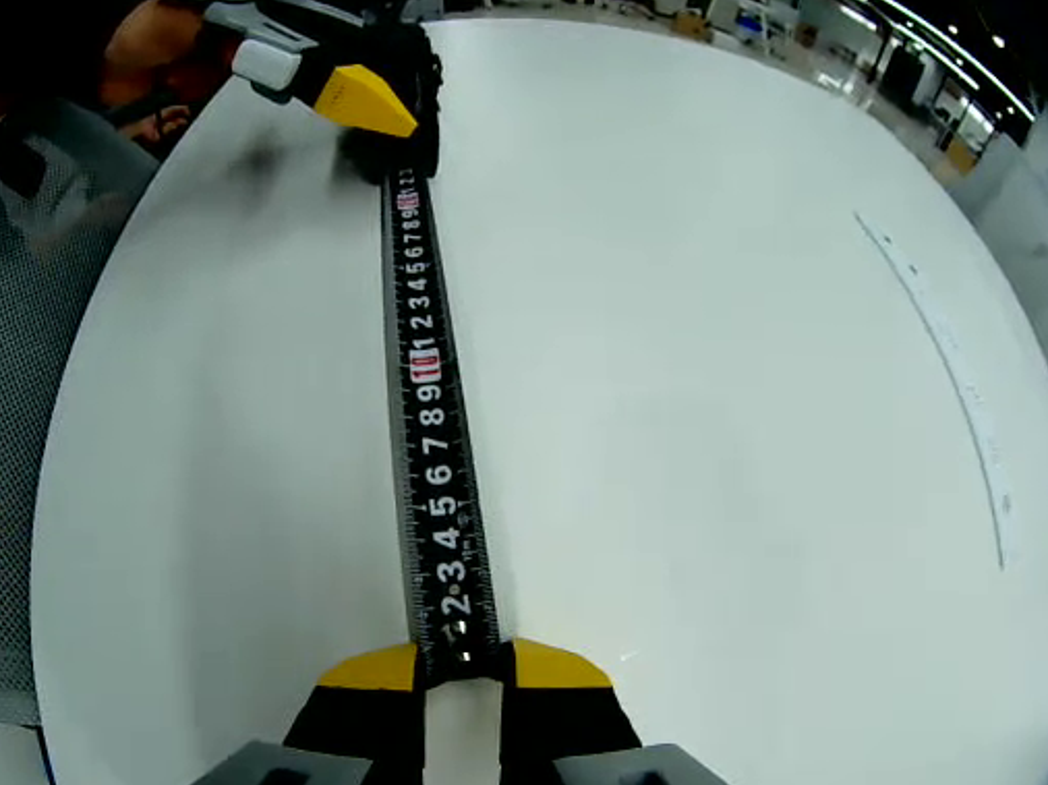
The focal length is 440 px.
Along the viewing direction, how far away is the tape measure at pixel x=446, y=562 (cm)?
11.3

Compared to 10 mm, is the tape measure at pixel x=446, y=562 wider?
Yes.

